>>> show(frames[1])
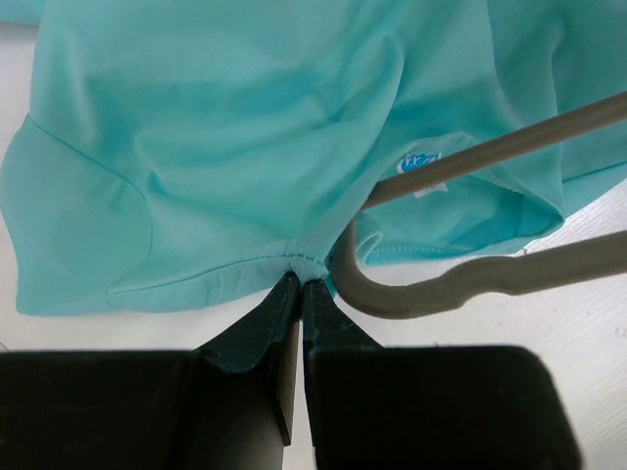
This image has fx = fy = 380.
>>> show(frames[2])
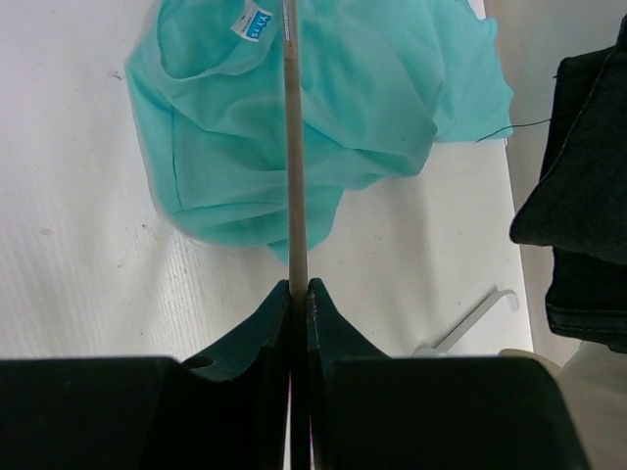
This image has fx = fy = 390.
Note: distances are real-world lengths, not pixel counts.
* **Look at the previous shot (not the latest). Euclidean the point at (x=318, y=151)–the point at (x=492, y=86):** 10cm
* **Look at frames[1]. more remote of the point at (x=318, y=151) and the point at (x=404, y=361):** the point at (x=318, y=151)
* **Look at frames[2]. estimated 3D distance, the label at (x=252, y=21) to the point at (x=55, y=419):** 34cm
